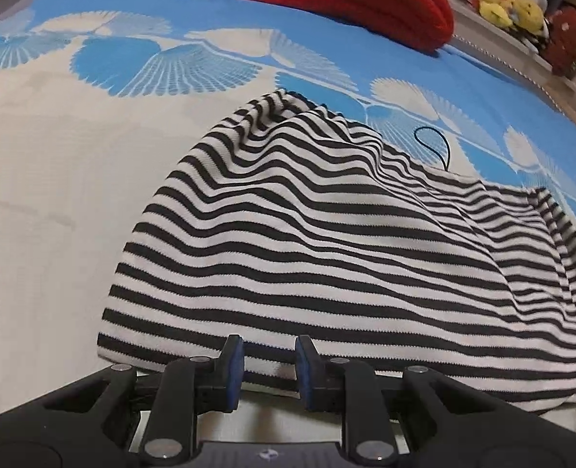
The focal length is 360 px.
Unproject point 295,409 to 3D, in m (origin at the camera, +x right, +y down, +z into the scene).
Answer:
(0.005, 0.106, 0.200)

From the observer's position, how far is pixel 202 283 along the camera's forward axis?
20.7 cm

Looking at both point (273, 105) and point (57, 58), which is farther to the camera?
point (57, 58)

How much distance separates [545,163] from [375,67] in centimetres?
42.2

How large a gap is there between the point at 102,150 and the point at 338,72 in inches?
16.06

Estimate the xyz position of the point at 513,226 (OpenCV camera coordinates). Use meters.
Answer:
(0.242, -0.012, 0.332)

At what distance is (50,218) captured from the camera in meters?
0.239

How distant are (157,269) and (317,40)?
60.7 centimetres

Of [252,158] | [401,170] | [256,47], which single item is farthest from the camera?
[256,47]

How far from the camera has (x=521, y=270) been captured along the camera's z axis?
0.299 m

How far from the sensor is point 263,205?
244 millimetres

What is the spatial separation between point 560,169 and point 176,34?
83.7 centimetres

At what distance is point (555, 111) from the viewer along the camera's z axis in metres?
1.088

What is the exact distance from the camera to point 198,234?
0.750 feet

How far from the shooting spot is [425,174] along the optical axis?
36.6cm

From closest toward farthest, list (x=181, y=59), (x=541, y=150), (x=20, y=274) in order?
(x=20, y=274) < (x=181, y=59) < (x=541, y=150)

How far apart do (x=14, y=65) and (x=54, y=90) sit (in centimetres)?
13.3

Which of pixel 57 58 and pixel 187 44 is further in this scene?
pixel 187 44

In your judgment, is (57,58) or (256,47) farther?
(256,47)

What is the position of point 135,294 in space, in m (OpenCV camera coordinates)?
(-0.088, 0.034, 0.192)

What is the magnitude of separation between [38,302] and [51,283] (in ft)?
0.056

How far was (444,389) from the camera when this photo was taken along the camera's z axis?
83mm

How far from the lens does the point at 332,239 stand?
0.805 ft
